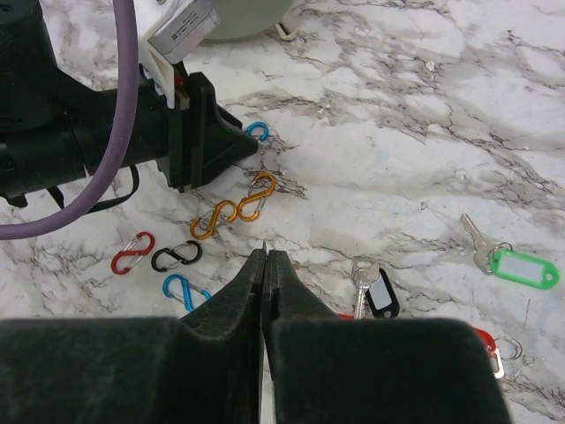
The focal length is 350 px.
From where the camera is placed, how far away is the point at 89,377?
1.20 inches

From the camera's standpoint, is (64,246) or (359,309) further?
(64,246)

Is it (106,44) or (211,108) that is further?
(106,44)

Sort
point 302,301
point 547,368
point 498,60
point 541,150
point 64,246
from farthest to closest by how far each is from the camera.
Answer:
1. point 64,246
2. point 498,60
3. point 541,150
4. point 547,368
5. point 302,301

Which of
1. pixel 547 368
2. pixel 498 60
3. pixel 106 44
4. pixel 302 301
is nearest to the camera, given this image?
pixel 302 301

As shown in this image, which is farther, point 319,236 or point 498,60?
point 498,60

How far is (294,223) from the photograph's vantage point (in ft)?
1.053

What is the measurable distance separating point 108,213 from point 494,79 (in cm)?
41.1

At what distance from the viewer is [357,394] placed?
30 mm

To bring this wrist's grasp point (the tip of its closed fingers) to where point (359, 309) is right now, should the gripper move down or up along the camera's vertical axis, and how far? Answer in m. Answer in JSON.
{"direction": "down", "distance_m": 0.058}

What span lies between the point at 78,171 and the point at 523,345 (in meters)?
0.336

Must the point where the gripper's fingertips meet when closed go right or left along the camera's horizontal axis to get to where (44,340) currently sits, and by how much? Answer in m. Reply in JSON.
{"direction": "left", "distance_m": 0.016}

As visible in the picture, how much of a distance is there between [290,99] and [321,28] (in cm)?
9.9

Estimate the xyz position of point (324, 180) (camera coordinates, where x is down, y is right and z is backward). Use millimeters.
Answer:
(-31, 38, -329)

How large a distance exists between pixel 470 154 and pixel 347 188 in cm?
11.4

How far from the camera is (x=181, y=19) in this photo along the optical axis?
19.5 cm

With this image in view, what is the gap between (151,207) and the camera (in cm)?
35.8

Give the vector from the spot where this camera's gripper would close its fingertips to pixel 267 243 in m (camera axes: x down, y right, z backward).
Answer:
(0.009, -0.009, -0.171)

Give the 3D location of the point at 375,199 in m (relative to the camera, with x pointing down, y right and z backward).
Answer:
(-0.013, 0.082, -0.313)

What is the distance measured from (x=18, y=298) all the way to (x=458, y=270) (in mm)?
425

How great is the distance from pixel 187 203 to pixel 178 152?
0.099m

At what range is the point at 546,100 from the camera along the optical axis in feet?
1.021

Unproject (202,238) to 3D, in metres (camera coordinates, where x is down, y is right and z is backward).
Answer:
(0.023, -0.078, -0.332)

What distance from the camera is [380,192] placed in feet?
1.031

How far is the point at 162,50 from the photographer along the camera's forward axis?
0.202 m

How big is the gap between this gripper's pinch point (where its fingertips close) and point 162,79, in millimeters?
139

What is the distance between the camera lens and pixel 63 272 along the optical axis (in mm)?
354
